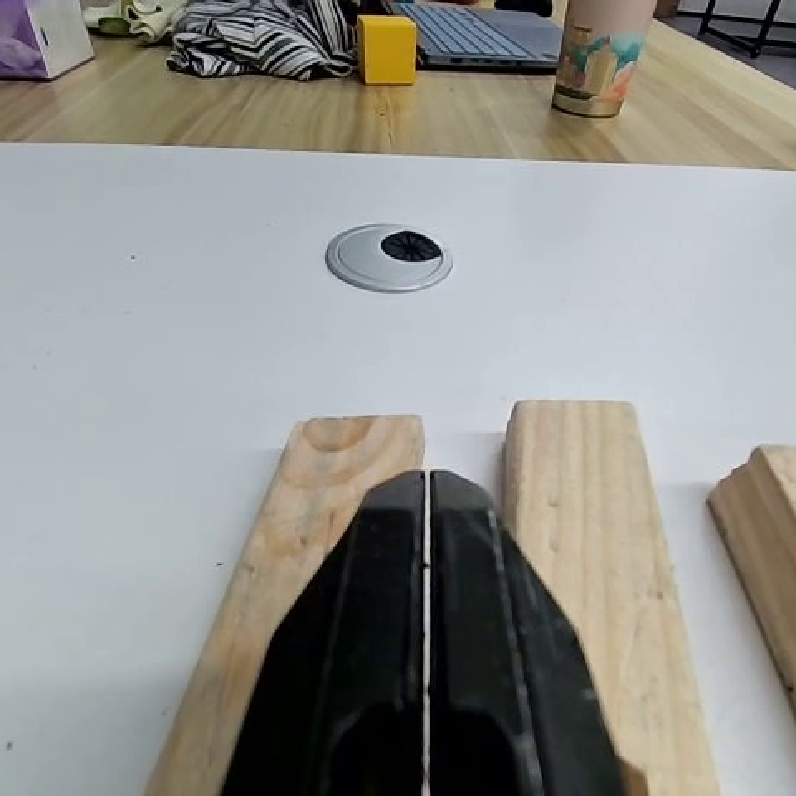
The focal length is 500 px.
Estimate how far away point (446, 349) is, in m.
0.208
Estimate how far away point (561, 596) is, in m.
0.114
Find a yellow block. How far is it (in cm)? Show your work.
Location: (385, 47)
Opposite edges: (357, 50), (415, 50)
Size in pixels = 415 - 357 = 58 px
Physical size ≈ 5.4 cm
Distance = focal length * physical size / size in pixels = 500 * 5.4 / 58 = 46.6 cm
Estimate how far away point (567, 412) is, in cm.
15.6
